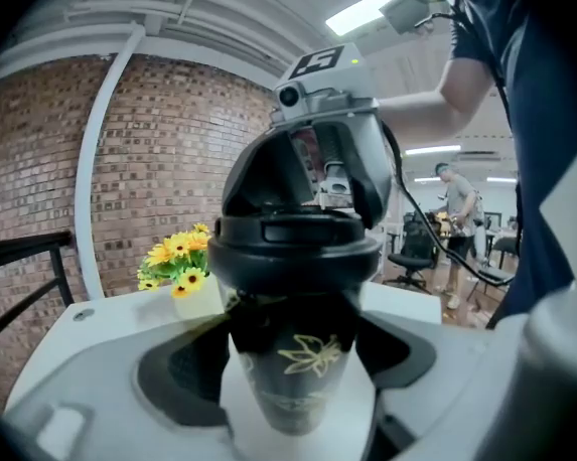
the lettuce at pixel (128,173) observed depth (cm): Lettuce not found.
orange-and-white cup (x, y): No orange-and-white cup in view.
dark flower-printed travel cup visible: Yes.
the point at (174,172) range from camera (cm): 84.6
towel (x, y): No towel visible.
